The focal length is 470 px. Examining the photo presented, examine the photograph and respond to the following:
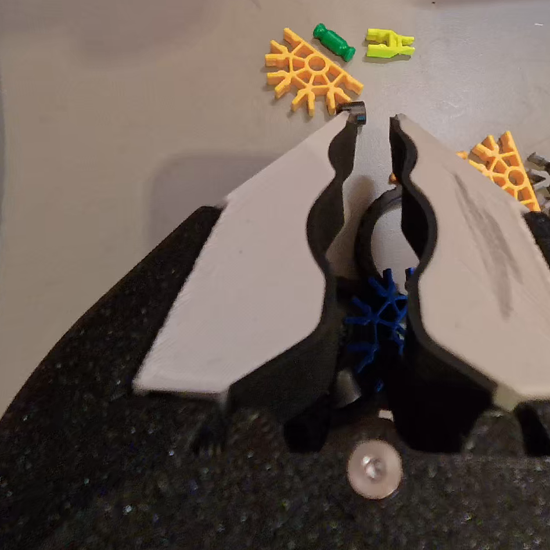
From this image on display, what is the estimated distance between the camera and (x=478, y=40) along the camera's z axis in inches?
6.68

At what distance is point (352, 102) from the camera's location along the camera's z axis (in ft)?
0.530

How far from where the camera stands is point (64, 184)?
0.550 feet

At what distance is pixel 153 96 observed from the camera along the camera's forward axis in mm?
171

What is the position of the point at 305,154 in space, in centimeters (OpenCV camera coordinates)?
(0.7, -2.9, 11.1)

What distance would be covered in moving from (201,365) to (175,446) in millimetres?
11

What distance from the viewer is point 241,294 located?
3.24 inches

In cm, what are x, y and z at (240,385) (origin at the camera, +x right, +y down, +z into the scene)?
(-0.4, 1.4, 7.1)

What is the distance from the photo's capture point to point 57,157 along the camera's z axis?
16.9 centimetres

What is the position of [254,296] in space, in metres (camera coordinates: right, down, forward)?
(-0.003, 0.003, 0.081)

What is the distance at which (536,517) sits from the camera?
50 mm

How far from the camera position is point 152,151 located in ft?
0.552

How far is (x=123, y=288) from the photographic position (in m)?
0.087
